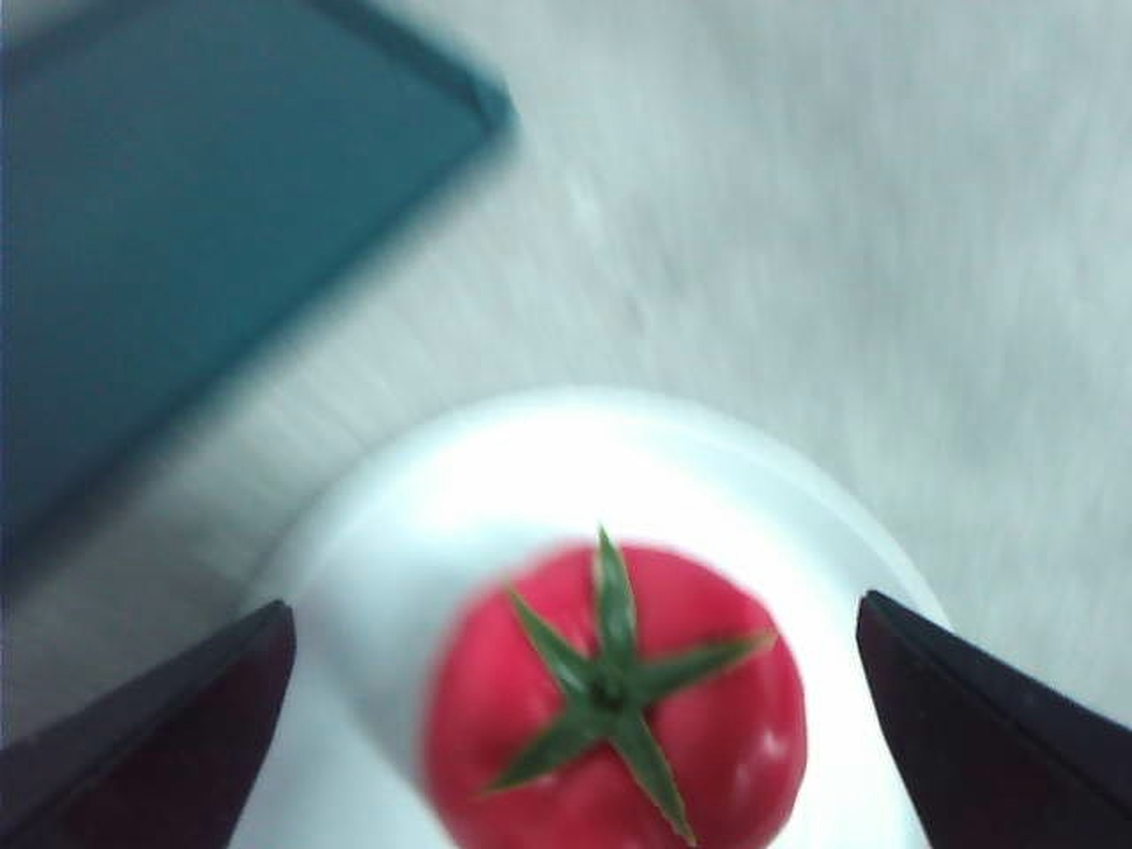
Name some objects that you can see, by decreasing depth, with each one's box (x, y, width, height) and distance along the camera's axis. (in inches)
- dark green tray: [2, 0, 507, 548]; 10.7 in
- white plate: [232, 391, 714, 458]; 8.4 in
- red tomato: [423, 545, 384, 304]; 5.8 in

